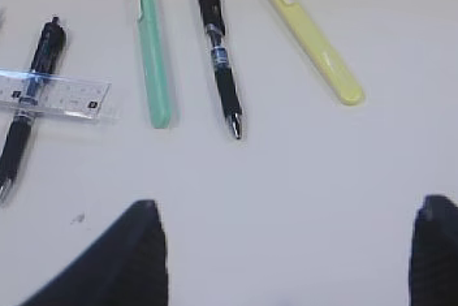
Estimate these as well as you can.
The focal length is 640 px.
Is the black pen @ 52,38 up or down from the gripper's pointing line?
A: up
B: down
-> B: down
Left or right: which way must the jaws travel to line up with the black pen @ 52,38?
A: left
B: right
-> A: left
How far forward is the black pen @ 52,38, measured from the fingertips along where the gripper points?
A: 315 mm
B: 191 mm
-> A: 315 mm
